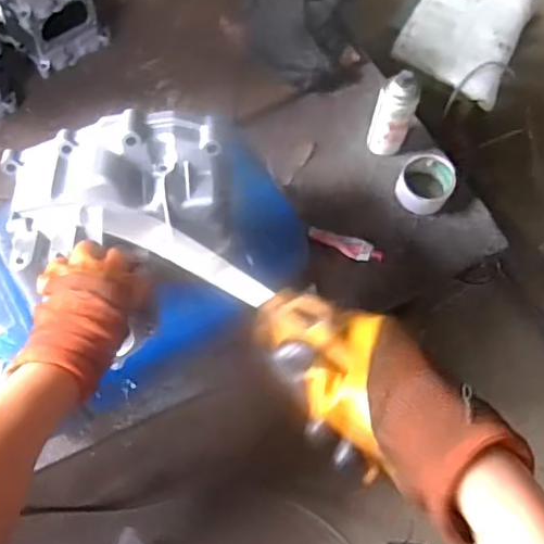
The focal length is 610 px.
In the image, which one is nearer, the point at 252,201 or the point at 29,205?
the point at 29,205

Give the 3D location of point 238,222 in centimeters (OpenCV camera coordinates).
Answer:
(-4.7, -5.8, 76.6)

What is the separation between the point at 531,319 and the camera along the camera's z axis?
4.870ft

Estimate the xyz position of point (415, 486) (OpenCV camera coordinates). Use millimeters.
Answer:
(68, 107, 308)

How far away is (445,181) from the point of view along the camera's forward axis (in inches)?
42.38

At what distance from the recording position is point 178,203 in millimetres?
610

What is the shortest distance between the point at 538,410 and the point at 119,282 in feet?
4.00

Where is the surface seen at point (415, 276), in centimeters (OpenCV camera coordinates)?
(22.1, 1.3, 103.5)

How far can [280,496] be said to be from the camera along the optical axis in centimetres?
116.8

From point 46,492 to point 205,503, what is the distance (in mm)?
334

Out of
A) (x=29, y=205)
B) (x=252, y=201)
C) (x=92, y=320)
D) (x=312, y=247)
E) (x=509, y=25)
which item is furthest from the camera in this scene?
(x=509, y=25)

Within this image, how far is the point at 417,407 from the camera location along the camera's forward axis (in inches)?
12.51

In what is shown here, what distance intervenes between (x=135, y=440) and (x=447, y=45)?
3.443 ft

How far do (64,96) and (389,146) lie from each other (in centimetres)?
59.1

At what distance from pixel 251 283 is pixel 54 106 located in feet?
2.83

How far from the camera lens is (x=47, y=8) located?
102.4 centimetres

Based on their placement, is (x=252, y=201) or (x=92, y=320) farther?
(x=252, y=201)

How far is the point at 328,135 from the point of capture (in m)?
1.13

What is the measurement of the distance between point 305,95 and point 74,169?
63.3 cm

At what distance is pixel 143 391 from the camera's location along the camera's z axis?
87.3 centimetres

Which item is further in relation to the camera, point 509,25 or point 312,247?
point 509,25

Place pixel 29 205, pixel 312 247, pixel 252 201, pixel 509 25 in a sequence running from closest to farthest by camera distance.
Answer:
1. pixel 29 205
2. pixel 252 201
3. pixel 312 247
4. pixel 509 25

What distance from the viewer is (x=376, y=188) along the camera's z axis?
1084mm
